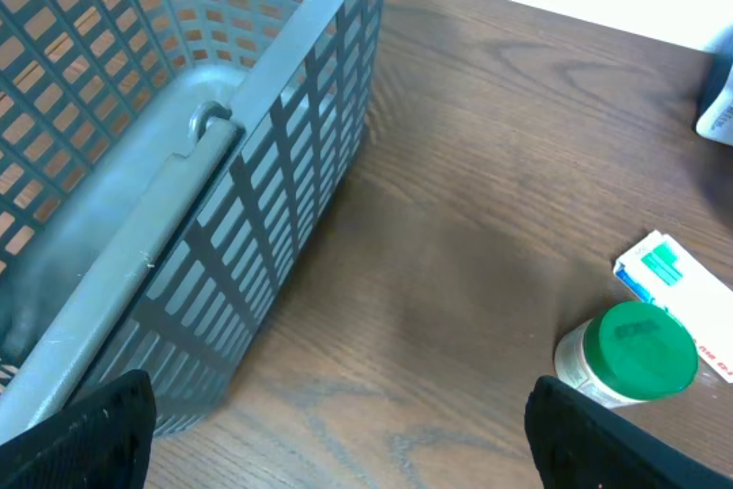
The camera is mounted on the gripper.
(1) Right or left: which direction should I push the green-lidded jar to close its gap with the photo's centre line?
Solution: left
(2) Suppose the image is cut in two down the middle and only the right piece is saved. Is the green-lidded jar in the saved piece?
Solution: yes
